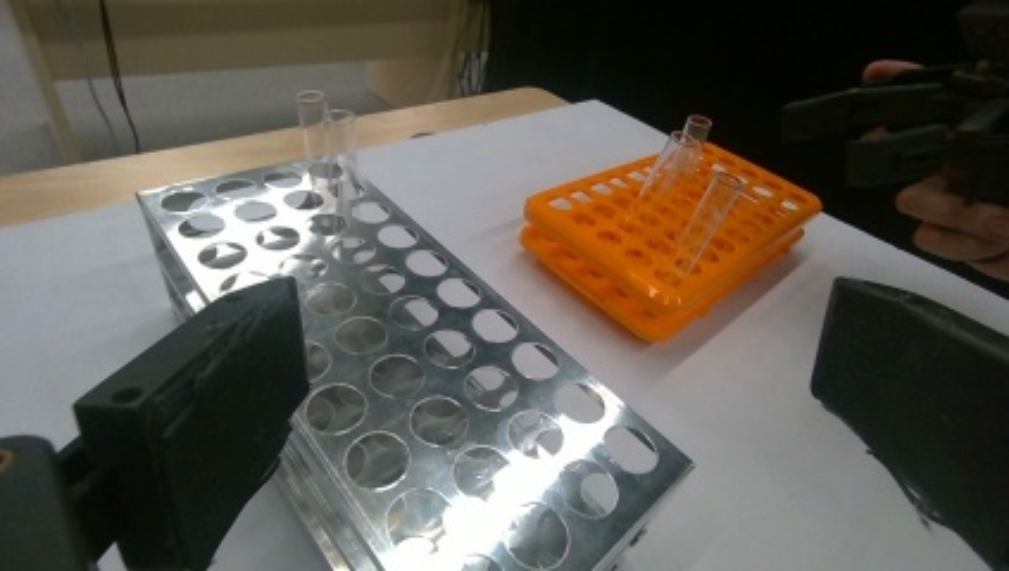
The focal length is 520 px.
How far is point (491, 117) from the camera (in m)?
0.612
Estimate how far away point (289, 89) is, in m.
2.160
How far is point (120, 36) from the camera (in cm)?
121.6
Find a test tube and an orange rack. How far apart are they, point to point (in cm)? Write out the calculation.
Test tube: pixel (724, 191), depth ≈ 26.1 cm
Orange rack: pixel (608, 255), depth ≈ 31.1 cm
Gap across the image ≈ 5.7 cm
Depth gap = 31.1 - 26.1 = 5.0 cm
Distance = √(gap across the image² + depth gap²) = √(5.7² + 5.0²) = 7.6 cm
